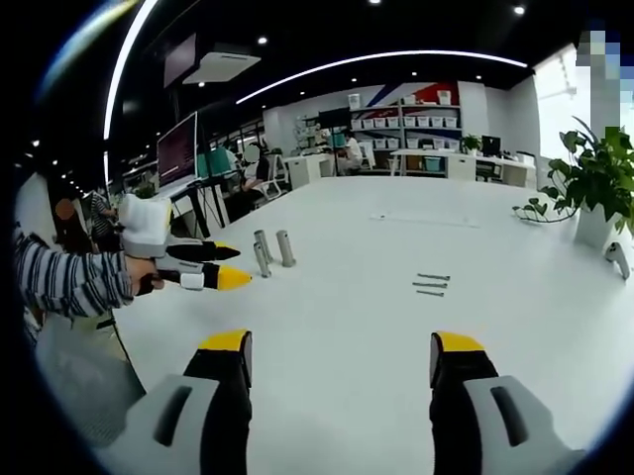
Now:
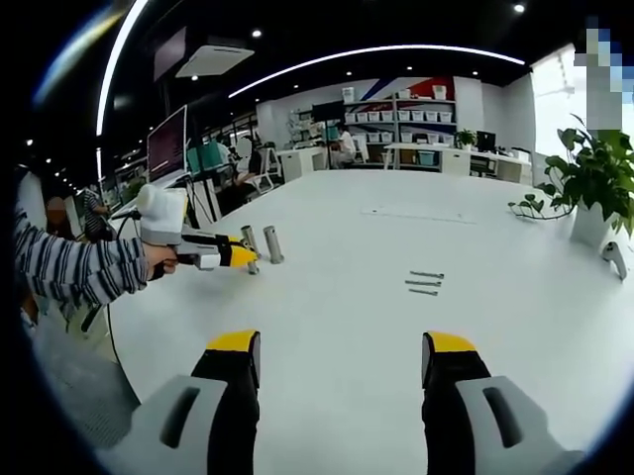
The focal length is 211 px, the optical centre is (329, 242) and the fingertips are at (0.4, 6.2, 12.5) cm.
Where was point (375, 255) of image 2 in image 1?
[384, 259]
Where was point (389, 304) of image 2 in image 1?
[397, 305]
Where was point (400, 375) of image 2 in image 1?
[406, 377]
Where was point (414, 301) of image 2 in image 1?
[421, 302]
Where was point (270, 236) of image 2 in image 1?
[283, 240]
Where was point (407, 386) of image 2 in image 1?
[415, 386]
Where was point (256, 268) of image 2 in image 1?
[268, 272]
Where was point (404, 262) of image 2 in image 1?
[411, 266]
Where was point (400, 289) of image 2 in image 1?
[407, 291]
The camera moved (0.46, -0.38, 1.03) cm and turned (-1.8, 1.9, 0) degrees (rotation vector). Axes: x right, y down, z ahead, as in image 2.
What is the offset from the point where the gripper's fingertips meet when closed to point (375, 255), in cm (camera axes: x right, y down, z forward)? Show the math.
Match in image 1: (384, 259)
Lens distortion: small
Without the rotation = (384, 259) rotated by (1.8, -1.9, 0) degrees = (376, 252)
Shift in y = 252 - 255 = -3 px, too small to triangulate
Estimated depth ≈ 34.5 cm
Right of the camera ≈ 7.7 cm
Down from the camera ≈ 2.3 cm
From the fingertips = (right, down, depth) - fingertips = (7.7, 2.3, 34.5) - (0.4, 6.2, 12.5) = (7.3, -3.9, 22.0) cm
Is that point where the fingertips would close? no
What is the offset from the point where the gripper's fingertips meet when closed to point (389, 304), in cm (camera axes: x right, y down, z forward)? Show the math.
Match in image 1: (397, 305)
Lens distortion: small
Without the rotation = (397, 305) rotated by (1.8, -1.9, 0) degrees = (389, 297)
Shift in y = 297 - 304 = -7 px, too small to triangulate
Estimated depth ≈ 24.7 cm
Right of the camera ≈ 7.5 cm
Down from the camera ≈ 7.7 cm
From the fingertips = (right, down, depth) - fingertips = (7.5, 7.7, 24.7) - (0.4, 6.2, 12.5) = (7.1, 1.5, 12.2) cm
Is that point where the fingertips would close? no
